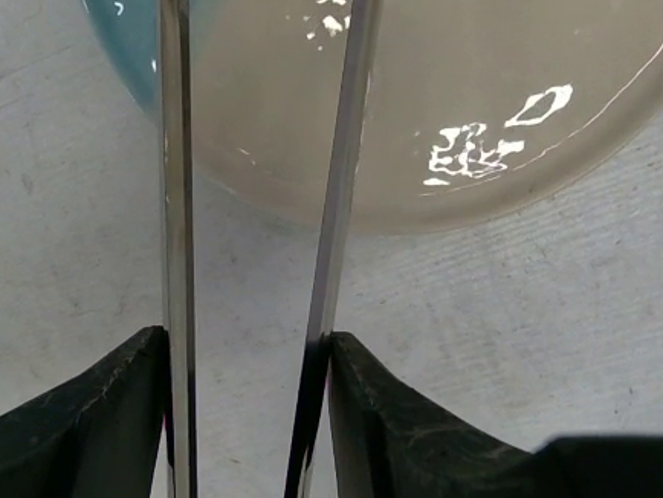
Prompt: what is distance of the surface at (553, 318) to the camera
Give it in centimetres. Leave out the unit.
Response: 23.5

Prompt: Camera-to-surface at (138, 440) range (centimetres)? Leave out the unit.
Response: 11.3

Prompt: From the camera's point of view, is the surface at (216, 336) more than 40 centimeters away? (yes/no)
Response: no

Prompt: In this image, is the surface at (504, 194) over 30 centimeters away from the camera? (yes/no)
Response: no

Prompt: What's the depth to the surface at (122, 31) (centimetres)? Leave out the unit.
Response: 20.2

Prompt: Where along the depth axis is the surface at (474, 266), counting from the camera (centimetres)? Leave out the unit.
Response: 23.1

Prompt: The surface at (303, 133) is how far from the camera (centimetres)? Leave out the unit.
Response: 21.2

